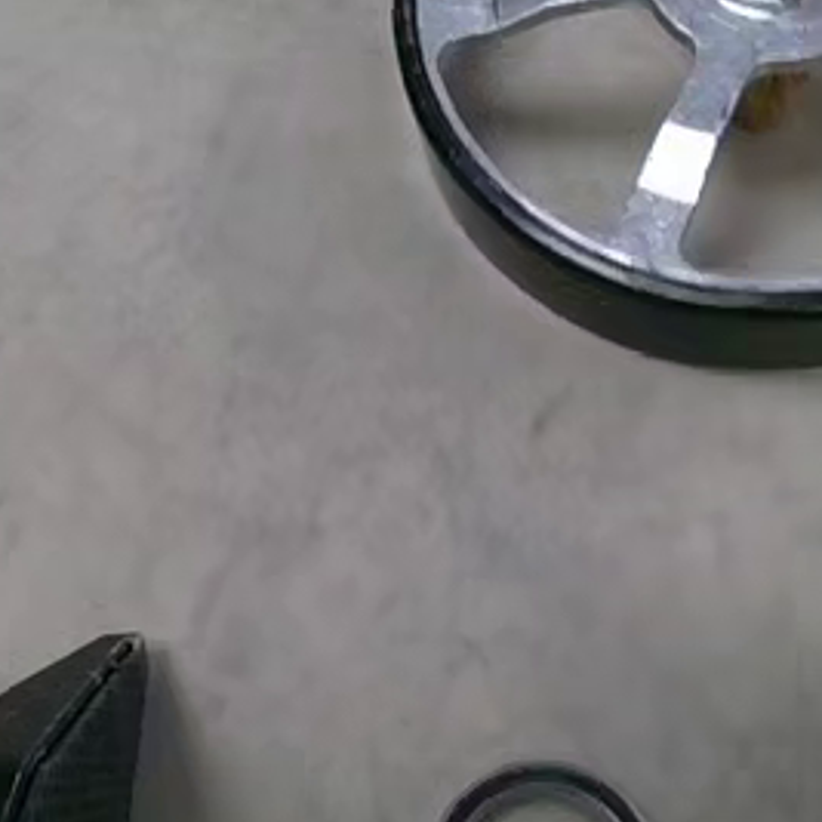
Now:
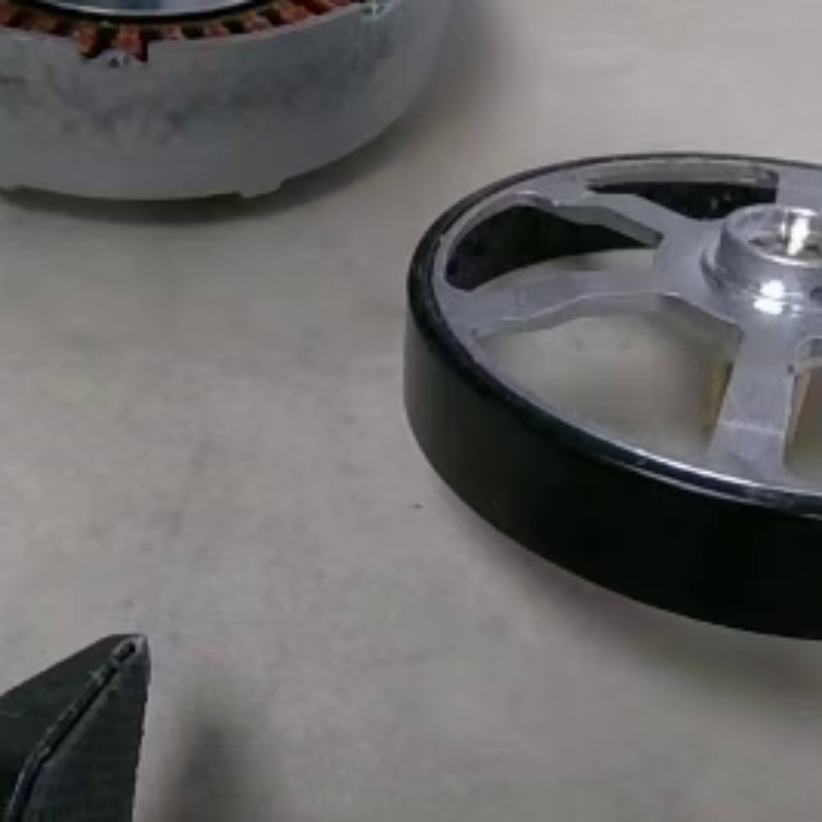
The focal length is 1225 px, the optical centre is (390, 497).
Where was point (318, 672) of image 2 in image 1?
[354, 260]
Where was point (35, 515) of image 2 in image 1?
[89, 145]
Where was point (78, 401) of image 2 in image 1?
[124, 49]
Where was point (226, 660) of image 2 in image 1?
[268, 254]
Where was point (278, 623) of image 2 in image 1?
[316, 222]
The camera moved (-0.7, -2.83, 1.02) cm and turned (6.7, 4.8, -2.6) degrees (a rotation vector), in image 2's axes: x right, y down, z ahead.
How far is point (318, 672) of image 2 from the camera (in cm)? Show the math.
Same point in image 1: (354, 260)
Lens distortion: small
Without the rotation = (354, 260) rotated by (-6.7, -4.8, 2.6) degrees = (260, 401)
Parallax in y = 401 − 672 = -271 px
Pixels from centre = 401 − 497 = -96 px
Depth = (focal length × move down − pixels from centre × move ahead) ÷ parallax = (1225 × (-2.83) − (-96) × 1.02) ÷ (-271) = (-3466.75 − (-97.92)) ÷ (-271) = -3368.83 ÷ (-271) = 12.4 cm
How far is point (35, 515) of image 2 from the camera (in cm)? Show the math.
Same point in image 1: (89, 145)
Lens distortion: small
Without the rotation = (89, 145) rotated by (-6.7, -4.8, 2.6) degrees = (1, 274)
Parallax in y = 274 − 515 = -241 px
Pixels from centre = 274 − 497 = -223 px
Depth = (focal length × move down − pixels from centre × move ahead) ÷ parallax = (1225 × (-2.83) − (-223) × 1.02) ÷ (-241) = (-3466.75 − (-227.46)) ÷ (-241) = -3239.29 ÷ (-241) = 13.4 cm
